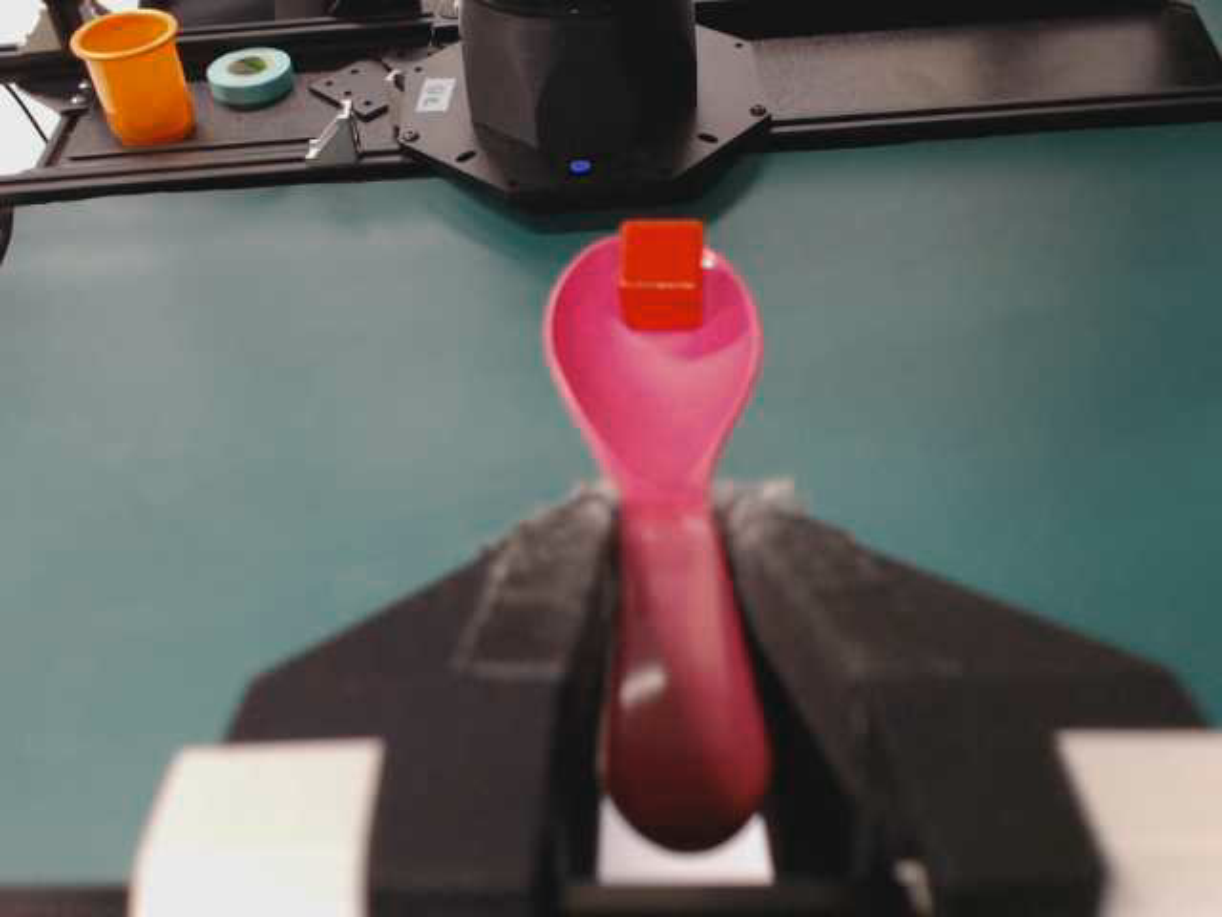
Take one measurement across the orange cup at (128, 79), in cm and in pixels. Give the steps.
Physical span ≈ 5.1 cm
Opposite edges: (94, 87), (181, 69)
Span in the image = sqrt((181 - 94)^2 + (87 - 69)^2) = 89 px
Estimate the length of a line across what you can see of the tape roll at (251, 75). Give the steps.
Physical span ≈ 5.3 cm
Opposite edges: (207, 79), (294, 79)
Span in the image = 294 - 207 = 87 px
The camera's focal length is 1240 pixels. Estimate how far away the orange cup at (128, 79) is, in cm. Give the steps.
Depth = focal length * physical span / span in the image = 1240 * 5.1 / 89 = 71.1 cm
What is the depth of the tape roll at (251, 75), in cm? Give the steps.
Depth = focal length * physical span / span in the image = 1240 * 5.3 / 87 = 75.5 cm
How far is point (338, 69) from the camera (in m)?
0.80
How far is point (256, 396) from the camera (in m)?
0.55
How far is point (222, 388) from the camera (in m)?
0.56
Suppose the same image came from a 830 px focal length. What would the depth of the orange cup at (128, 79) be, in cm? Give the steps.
Depth = focal length * physical span / span in the image = 830 * 5.1 / 89 = 47.6 cm
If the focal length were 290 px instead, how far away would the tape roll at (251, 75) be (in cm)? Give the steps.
Depth = focal length * physical span / span in the image = 290 * 5.3 / 87 = 17.7 cm
